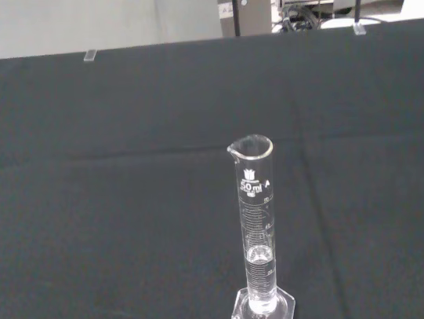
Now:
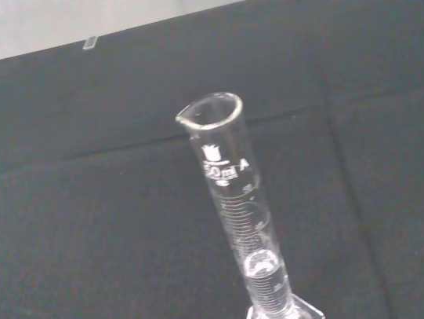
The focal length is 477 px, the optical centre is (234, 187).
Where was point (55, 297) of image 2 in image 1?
[71, 273]
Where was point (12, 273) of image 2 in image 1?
[31, 251]
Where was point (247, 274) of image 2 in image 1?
[249, 260]
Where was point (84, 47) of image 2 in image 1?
[84, 59]
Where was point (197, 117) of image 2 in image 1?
[241, 149]
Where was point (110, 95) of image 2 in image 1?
[111, 106]
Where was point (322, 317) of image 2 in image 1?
[293, 300]
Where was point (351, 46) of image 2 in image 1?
[321, 92]
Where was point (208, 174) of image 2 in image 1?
[243, 187]
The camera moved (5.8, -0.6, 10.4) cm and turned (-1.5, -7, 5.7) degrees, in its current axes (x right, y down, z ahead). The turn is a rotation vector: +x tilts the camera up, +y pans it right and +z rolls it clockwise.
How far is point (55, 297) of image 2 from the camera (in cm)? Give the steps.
Same point in image 1: (71, 273)
Lens distortion: small
Without the rotation = (71, 273) rotated by (1.5, 7, -5.7) degrees = (143, 270)
Shift in x = 143 - 55 = 88 px
Pixels from centre = 143 - 234 = -91 px
Depth = (focal length * move right - pixels from centre * move ahead) / shift = (477 * 5.8 - (-91) * 10.4) / 88 = (2766.6 - (-946.4)) / 88 = 3713 / 88 = 42.2 cm
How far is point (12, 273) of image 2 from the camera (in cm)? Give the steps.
Same point in image 1: (31, 251)
Lens distortion: small
Without the rotation = (31, 251) rotated by (1.5, 7, -5.7) degrees = (104, 252)
Shift in x = 104 - 12 = 92 px
Pixels from centre = 104 - 234 = -130 px
Depth = (focal length * move right - pixels from centre * move ahead) / shift = (477 * 5.8 - (-130) * 10.4) / 92 = (2766.6 - (-1352)) / 92 = 4118.6 / 92 = 44.8 cm
